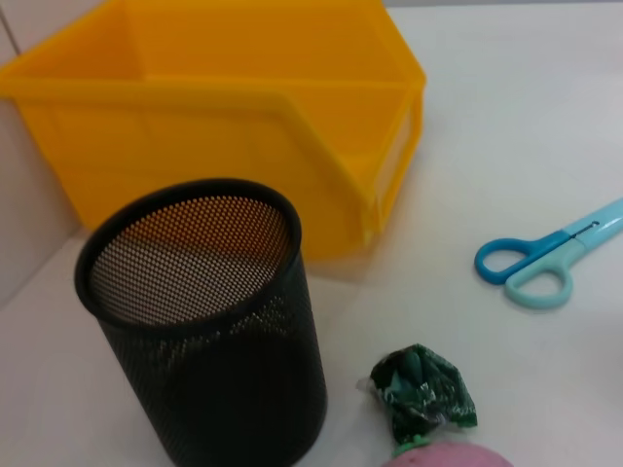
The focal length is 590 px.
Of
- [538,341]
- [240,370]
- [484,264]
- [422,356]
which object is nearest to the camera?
[240,370]

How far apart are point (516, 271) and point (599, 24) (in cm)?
34.8

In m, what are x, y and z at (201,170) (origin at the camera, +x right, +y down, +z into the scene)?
(-0.055, -0.035, 0.320)

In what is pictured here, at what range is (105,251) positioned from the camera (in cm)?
23.1

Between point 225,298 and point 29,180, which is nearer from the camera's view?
point 225,298

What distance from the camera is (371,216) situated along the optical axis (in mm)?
305

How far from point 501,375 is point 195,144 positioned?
188 millimetres

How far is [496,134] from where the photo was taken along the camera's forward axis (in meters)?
0.429

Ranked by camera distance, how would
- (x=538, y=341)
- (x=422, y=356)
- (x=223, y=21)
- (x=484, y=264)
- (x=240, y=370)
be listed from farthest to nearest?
(x=223, y=21), (x=484, y=264), (x=538, y=341), (x=422, y=356), (x=240, y=370)

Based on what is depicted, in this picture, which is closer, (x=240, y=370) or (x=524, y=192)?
(x=240, y=370)

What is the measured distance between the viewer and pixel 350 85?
38.7 cm

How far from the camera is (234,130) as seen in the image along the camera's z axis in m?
0.291

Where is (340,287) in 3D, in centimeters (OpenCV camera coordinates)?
(2.0, 2.9, 33.2)

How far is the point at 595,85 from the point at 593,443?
31.7cm

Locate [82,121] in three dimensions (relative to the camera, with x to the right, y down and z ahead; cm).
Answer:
(-12.1, -6.3, 32.5)

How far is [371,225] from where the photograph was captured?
0.310 m

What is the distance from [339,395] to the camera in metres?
0.278

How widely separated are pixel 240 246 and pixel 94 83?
0.120 meters

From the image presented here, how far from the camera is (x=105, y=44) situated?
400 mm

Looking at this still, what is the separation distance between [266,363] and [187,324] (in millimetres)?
41

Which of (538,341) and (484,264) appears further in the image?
(484,264)

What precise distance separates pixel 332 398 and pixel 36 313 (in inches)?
7.38

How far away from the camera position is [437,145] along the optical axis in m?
0.430
